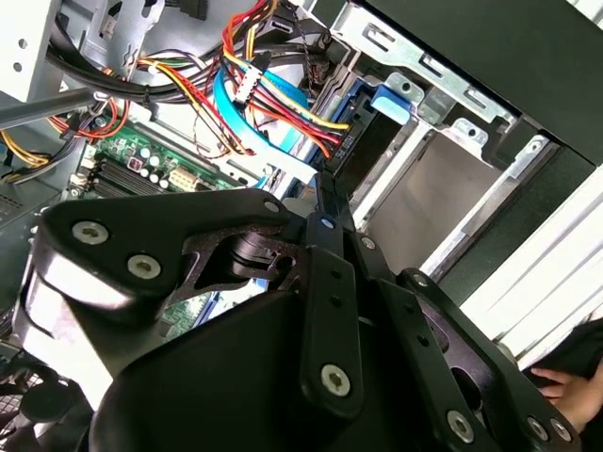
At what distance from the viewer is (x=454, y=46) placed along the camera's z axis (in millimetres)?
134

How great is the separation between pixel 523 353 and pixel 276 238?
0.427 m

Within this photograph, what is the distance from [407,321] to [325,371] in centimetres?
3.2

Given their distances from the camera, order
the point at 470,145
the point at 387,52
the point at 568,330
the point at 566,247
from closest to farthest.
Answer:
the point at 387,52, the point at 470,145, the point at 566,247, the point at 568,330

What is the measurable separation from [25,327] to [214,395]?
4.7 centimetres

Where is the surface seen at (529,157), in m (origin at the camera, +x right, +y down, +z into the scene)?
(0.096, -0.028, 0.155)

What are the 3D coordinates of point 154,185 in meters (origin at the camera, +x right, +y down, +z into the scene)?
(-0.125, -0.033, 0.320)

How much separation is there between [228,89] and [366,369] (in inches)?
5.10

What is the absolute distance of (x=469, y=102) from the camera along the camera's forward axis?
146 mm

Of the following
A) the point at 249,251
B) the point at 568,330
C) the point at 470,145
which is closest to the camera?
the point at 249,251

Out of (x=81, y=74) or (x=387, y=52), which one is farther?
(x=81, y=74)

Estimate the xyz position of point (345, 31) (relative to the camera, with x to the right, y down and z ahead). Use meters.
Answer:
(0.017, -0.071, 0.137)

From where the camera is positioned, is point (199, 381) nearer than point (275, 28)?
Yes

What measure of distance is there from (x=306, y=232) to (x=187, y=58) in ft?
0.726

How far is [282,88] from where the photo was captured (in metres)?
0.198

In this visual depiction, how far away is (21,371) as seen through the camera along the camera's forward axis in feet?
1.084

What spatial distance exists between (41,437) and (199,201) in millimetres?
322

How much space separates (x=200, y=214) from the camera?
9.3 centimetres

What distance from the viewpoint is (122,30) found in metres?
0.237

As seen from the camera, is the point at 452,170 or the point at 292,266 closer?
the point at 292,266

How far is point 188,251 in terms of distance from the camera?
8.9cm

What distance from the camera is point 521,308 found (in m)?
0.395

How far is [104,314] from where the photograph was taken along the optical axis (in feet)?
0.226
